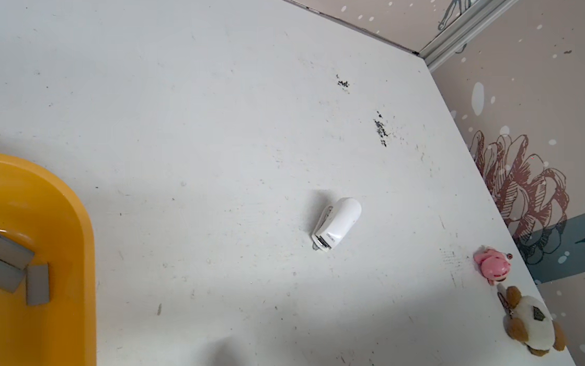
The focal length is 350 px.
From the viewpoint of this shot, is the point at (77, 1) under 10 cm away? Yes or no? No
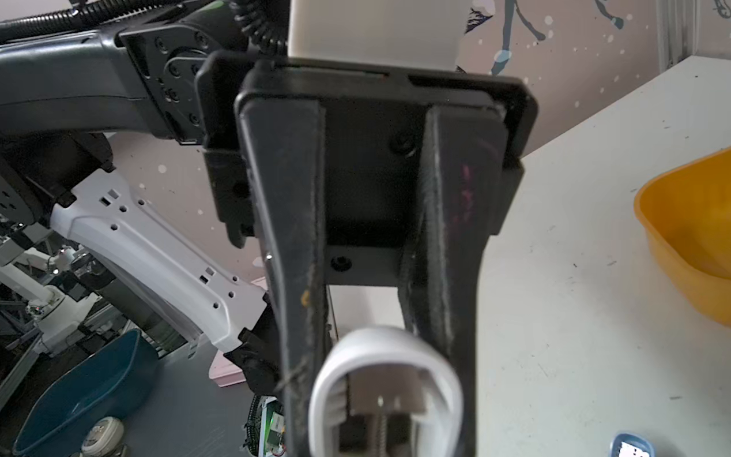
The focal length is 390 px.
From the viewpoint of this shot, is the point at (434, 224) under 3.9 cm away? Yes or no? No
